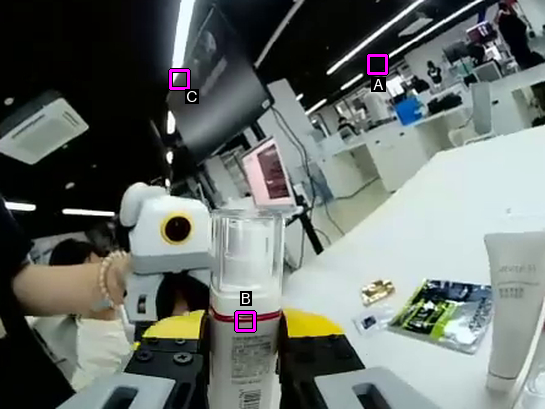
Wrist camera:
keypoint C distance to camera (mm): 884
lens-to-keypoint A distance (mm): 4759
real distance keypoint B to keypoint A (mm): 6085
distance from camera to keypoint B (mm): 90
